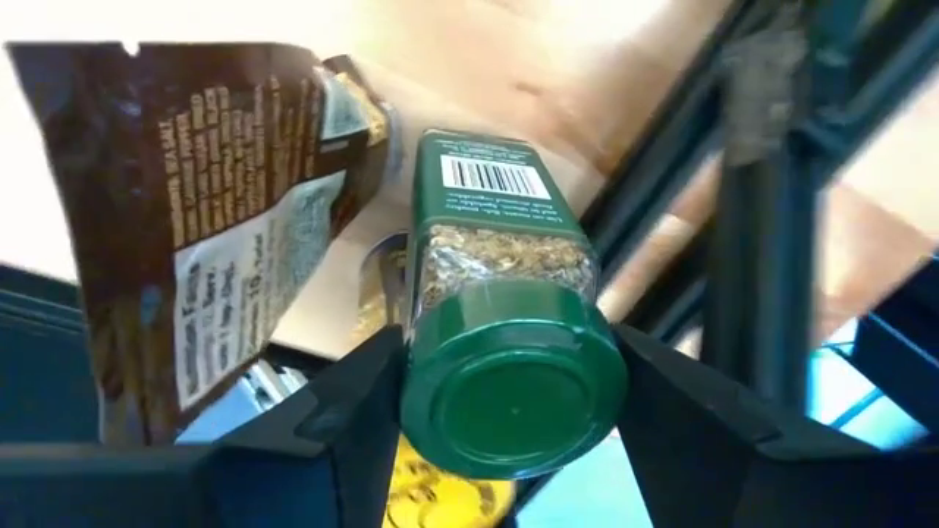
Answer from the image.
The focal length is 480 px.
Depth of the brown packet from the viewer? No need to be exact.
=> 4 inches
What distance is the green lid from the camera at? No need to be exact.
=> 4 inches
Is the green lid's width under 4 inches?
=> yes
